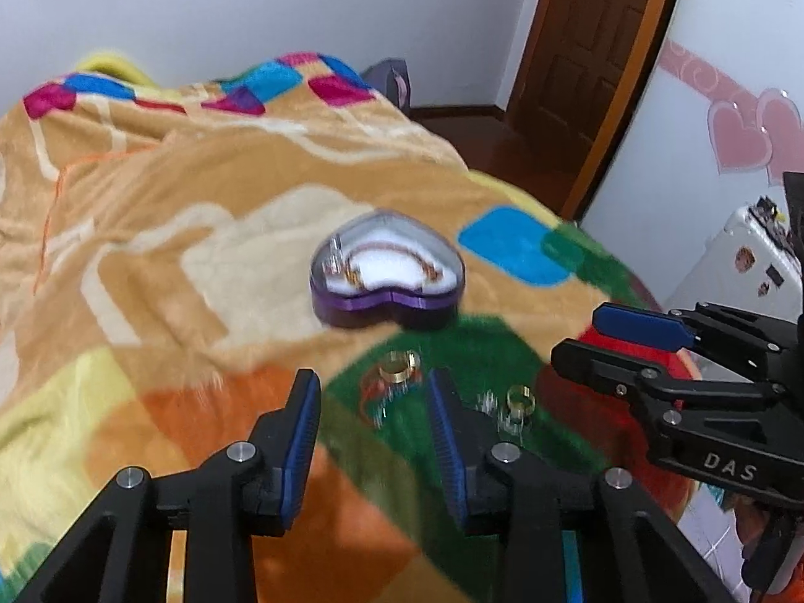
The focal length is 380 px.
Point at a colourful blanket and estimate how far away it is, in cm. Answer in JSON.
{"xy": [152, 230], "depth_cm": 28.0}
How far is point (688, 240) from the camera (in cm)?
85.1
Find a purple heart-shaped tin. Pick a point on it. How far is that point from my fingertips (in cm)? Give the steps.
Where the fingertips would meet: at (374, 384), depth ≈ 13.1 cm
Purple heart-shaped tin: at (382, 267), depth ≈ 26.6 cm
Forward = object depth − fingertip depth = 26.6 − 13.1 = 13.5 cm
Right of the fingertips ≈ 0.5 cm
Down from the fingertips ≈ -4.7 cm
Distance = √(forward² + right² + down²) = √(13.5² + 0.5² + (-4.7)²) = 14.3 cm
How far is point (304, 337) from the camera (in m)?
0.238
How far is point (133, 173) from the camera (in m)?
0.342
